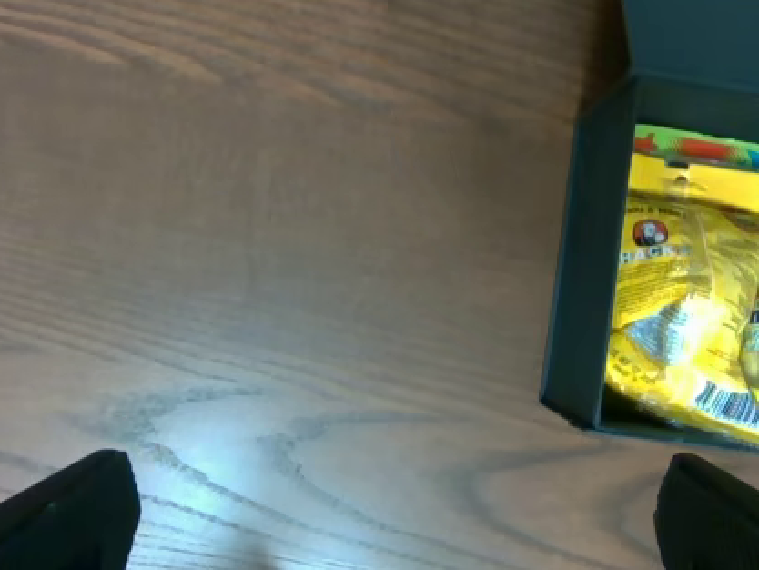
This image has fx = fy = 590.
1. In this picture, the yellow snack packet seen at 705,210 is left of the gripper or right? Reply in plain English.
The yellow snack packet seen at 705,210? right.
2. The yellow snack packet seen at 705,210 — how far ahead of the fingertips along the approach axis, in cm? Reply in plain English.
The yellow snack packet seen at 705,210: 24.2 cm.
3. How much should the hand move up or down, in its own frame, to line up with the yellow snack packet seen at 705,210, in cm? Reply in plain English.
The gripper should go 4.0 cm down.
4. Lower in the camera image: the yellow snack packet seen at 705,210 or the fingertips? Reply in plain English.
In the camera image, the fingertips appear lower than the yellow snack packet seen at 705,210.
